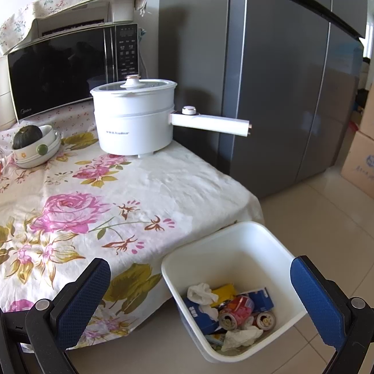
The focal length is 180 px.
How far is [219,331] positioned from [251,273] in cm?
16.3

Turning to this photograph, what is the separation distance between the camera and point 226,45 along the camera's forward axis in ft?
1.54

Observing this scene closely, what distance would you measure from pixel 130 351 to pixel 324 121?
1.11 metres

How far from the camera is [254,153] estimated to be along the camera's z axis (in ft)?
2.13

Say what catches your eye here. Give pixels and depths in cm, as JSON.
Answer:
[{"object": "trash", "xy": [230, 313], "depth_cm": 38.5}, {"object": "desk", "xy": [173, 184], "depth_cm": 44.4}, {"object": "white bin", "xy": [268, 245], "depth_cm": 39.3}]

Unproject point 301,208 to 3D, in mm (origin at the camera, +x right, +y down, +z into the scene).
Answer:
(496, 93, 828)

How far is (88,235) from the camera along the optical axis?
12.56 inches

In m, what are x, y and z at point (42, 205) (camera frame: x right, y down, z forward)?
(-0.318, 0.037, 0.386)

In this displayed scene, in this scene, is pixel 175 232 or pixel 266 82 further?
pixel 266 82

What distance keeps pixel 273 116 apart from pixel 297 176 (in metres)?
0.42

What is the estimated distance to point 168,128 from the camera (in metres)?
0.55

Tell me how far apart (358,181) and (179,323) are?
123.0cm

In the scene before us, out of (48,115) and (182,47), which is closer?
(48,115)

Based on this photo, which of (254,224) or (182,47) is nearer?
(254,224)

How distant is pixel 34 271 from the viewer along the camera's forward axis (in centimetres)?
25.8

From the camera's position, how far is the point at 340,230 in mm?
724

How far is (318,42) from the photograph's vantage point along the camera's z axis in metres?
0.51

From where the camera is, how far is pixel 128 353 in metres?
0.40
